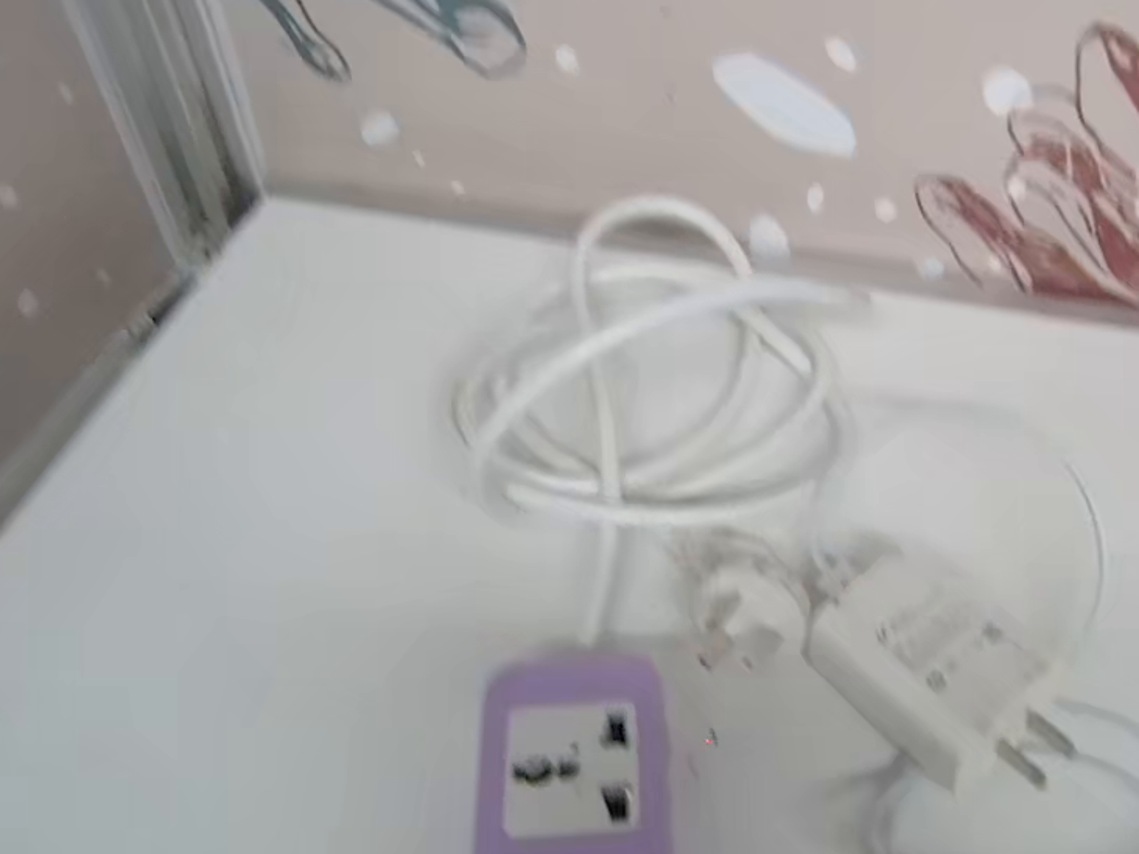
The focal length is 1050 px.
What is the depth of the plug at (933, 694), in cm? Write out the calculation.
True size: about 4.6 cm
Edge pixels: (890, 741), (1006, 619)
Apparent size = sqrt((1006 - 890)^2 + (741 - 619)^2) = 168 px
Distance from the camera = focal length * true size / apparent size = 1050 * 4.6 / 168 = 28.8 cm
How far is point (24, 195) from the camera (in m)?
0.42
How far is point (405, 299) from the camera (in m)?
0.43
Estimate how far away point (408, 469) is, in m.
0.37
